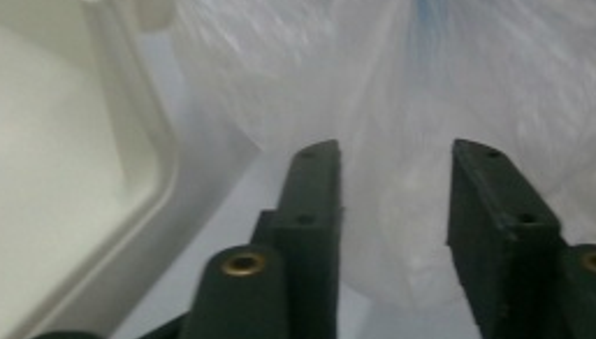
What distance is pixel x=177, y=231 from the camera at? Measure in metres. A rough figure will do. Close to 0.18 m.
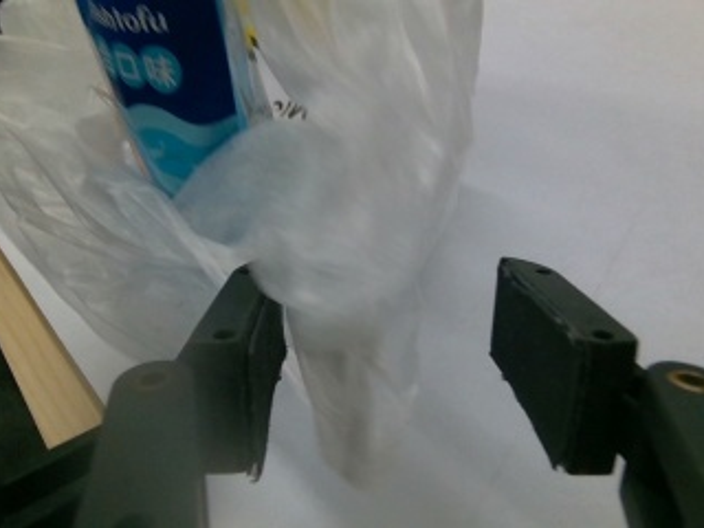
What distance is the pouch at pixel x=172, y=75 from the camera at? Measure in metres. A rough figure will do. Close to 0.16 m.
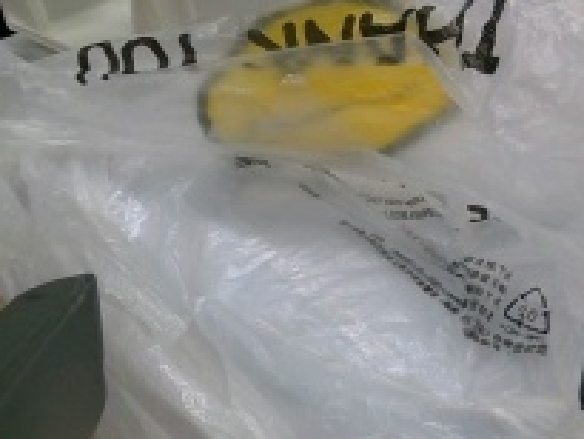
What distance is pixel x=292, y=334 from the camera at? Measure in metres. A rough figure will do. Close to 0.21 m.
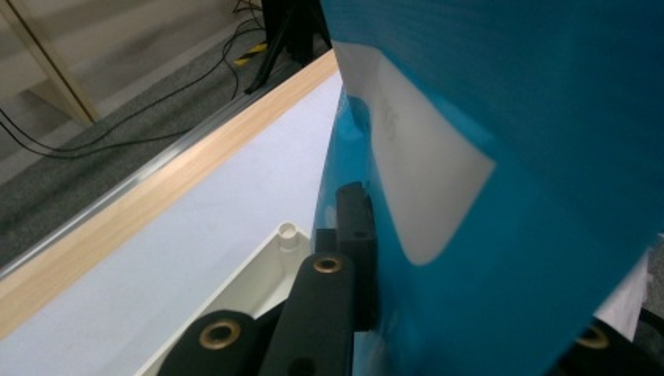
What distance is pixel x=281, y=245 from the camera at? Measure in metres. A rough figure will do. Close to 0.33 m.
